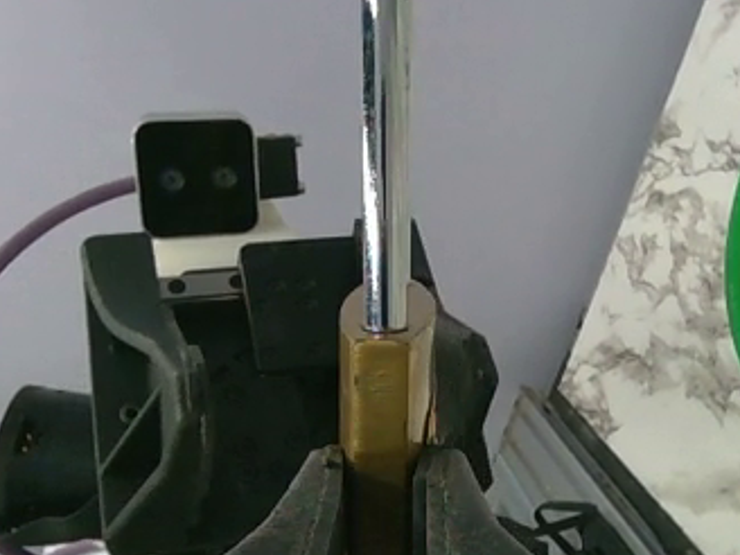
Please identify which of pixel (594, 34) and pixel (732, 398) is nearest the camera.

Pixel (732, 398).

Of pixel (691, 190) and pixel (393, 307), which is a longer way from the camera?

Pixel (691, 190).

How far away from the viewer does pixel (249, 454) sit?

About 0.260 m.

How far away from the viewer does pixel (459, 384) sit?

About 0.205 m.

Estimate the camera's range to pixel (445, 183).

About 0.745 m.

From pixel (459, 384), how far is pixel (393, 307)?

About 0.079 m.

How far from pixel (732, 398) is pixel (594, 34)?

About 0.345 m.

